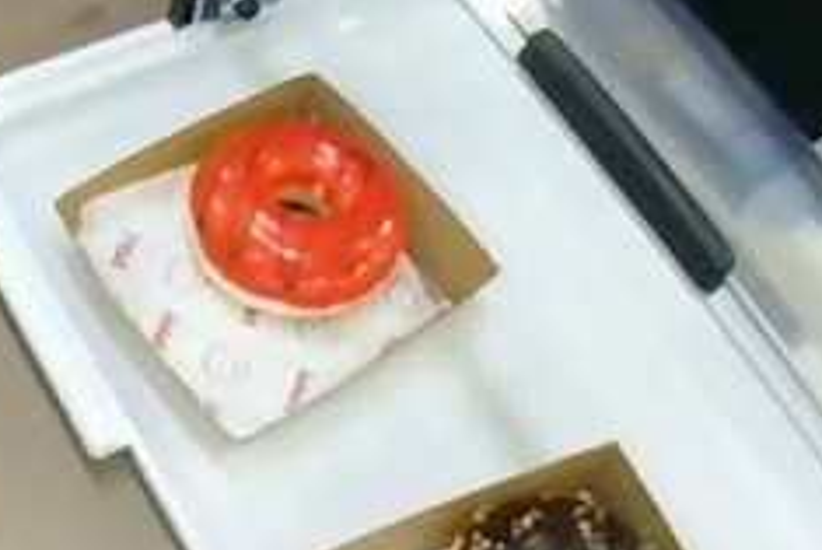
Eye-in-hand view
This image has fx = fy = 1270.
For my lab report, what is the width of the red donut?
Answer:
8.7 cm.
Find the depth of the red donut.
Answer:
52.4 cm.
